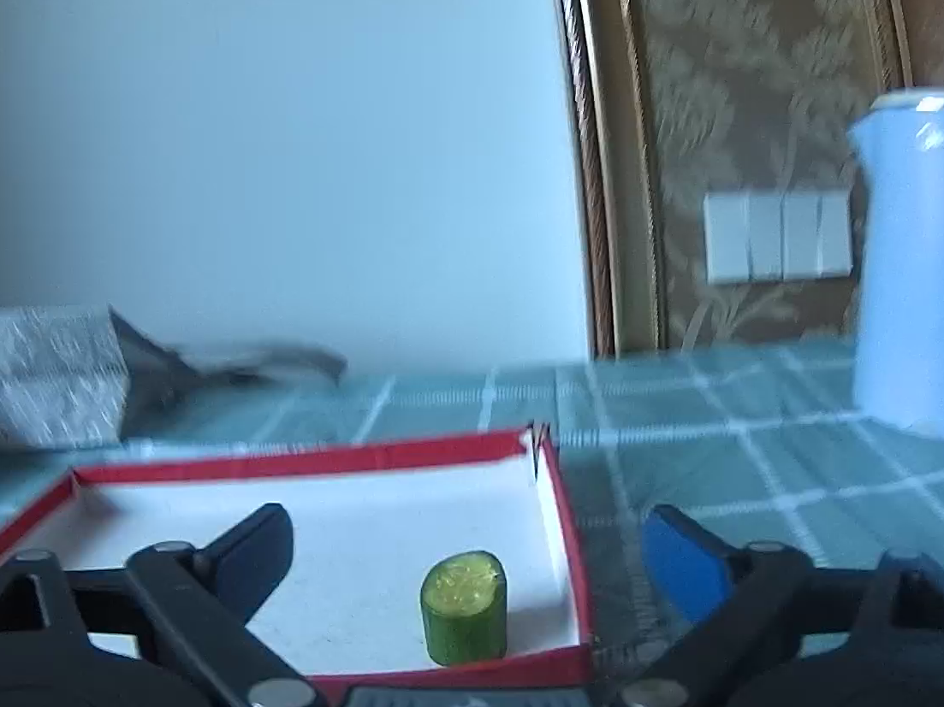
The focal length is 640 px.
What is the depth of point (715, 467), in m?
0.360
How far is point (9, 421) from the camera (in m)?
0.478
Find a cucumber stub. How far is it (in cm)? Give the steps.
Position in the image: (464, 609)
Endpoints: (421, 614), (506, 602)
Size in the image = sqrt((506 - 421)**2 + (614 - 602)**2) = 86 px
Real size ~ 3.1 cm
Distance = focal length * real size / size in the image = 640 * 3.1 / 86 = 23.1 cm
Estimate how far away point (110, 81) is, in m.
0.707
